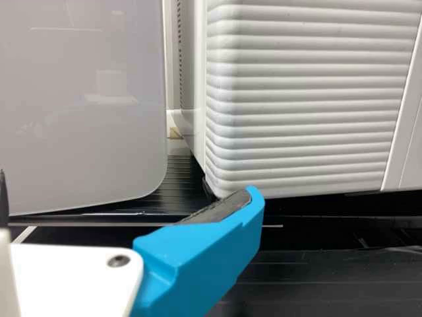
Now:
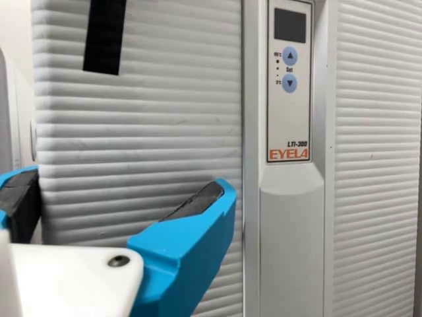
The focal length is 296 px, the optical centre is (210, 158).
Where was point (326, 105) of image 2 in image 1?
out of view
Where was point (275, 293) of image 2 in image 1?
out of view
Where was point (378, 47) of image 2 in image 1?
out of view
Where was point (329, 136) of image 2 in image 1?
out of view
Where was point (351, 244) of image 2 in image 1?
out of view
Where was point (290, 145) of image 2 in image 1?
out of view
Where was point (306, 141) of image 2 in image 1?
out of view
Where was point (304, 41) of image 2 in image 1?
out of view
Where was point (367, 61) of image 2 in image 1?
out of view
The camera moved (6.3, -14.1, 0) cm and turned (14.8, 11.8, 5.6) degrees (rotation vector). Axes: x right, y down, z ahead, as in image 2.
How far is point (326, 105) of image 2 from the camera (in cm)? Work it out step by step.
Match in image 1: out of view, so can't triangulate
Depth by eye ≈ 16.3 cm
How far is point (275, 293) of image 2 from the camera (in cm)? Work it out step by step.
Match in image 1: out of view, so can't triangulate
Depth by eye ≈ 16.2 cm
